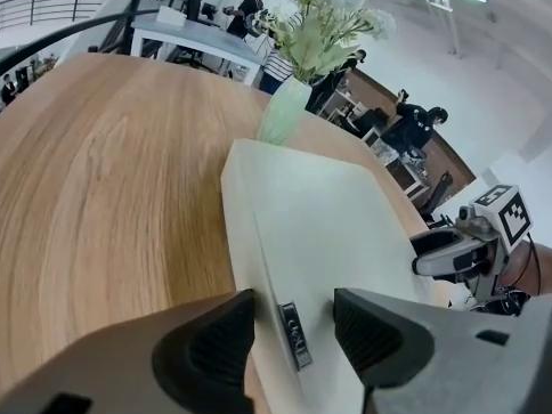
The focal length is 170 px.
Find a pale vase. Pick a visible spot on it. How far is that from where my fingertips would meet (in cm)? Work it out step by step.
Where the fingertips would meet: at (303, 285), depth: about 11.0 cm
Pale vase: at (286, 113), depth: about 23.6 cm
Ahead = object depth - fingertip depth = 23.6 - 11.0 = 12.6 cm
Right of the fingertips: about -1.5 cm
Down from the fingertips: about -19.1 cm
Distance = sqrt(ahead^2 + right^2 + down^2) = sqrt(12.6^2 + (-1.5)^2 + (-19.1)^2) = 22.9 cm
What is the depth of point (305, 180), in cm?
13.9
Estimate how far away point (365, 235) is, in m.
0.156
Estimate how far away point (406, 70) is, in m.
2.484
